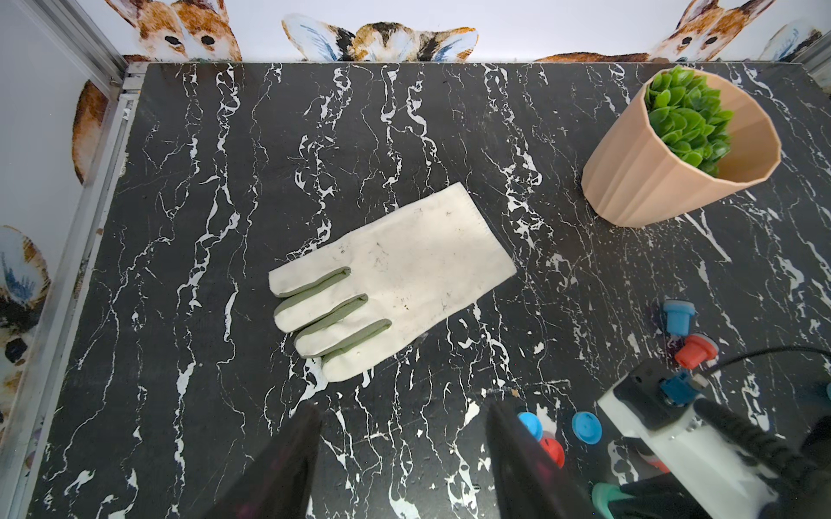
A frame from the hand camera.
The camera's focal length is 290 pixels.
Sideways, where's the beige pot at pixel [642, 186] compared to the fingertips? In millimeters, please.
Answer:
247 mm to the right.
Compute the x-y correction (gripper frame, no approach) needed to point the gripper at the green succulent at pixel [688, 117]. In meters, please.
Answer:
Move 0.270 m to the right and 0.071 m up.
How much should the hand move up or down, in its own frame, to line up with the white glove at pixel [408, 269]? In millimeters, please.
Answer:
The up/down offset of the white glove at pixel [408, 269] from the tool axis, in the gripper frame, is 74 mm down.
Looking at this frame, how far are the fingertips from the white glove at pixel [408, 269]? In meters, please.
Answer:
approx 0.234 m
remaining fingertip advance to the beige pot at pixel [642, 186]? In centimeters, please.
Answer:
Still 23.8 cm.
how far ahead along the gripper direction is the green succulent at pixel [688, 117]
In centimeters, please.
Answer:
24.0 cm.
